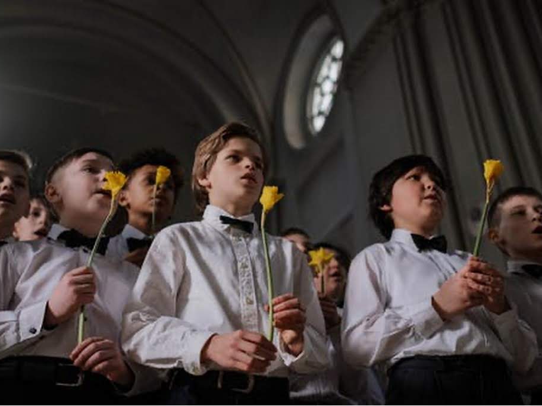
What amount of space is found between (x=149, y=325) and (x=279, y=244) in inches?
22.8

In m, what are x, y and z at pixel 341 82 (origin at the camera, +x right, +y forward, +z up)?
(0.78, 7.16, 1.33)

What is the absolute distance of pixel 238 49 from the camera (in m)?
9.24

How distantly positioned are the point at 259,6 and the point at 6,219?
6.87m

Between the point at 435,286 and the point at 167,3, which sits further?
the point at 167,3

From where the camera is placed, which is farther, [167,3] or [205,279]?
[167,3]

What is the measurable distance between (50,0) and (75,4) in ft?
1.09

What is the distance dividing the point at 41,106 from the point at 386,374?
9.06 meters

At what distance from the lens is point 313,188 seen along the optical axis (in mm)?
8469

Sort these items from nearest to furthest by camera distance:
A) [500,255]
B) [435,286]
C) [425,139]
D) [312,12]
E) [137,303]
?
[137,303]
[435,286]
[500,255]
[425,139]
[312,12]

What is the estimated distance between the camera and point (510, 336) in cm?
219

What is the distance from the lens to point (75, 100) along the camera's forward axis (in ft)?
33.6

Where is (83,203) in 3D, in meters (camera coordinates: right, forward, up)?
(-0.72, 2.50, 0.00)

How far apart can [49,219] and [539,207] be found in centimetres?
243

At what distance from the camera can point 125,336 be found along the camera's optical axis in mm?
1874

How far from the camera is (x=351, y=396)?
110 inches

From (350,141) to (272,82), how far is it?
115 inches

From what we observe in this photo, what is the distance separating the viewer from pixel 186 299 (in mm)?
2012

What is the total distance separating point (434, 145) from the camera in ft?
17.1

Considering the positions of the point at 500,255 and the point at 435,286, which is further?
the point at 500,255

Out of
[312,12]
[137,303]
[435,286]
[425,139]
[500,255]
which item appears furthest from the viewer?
[312,12]

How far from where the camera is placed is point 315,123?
8.79 m

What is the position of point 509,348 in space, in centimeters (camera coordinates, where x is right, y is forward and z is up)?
(81, 220, -49)
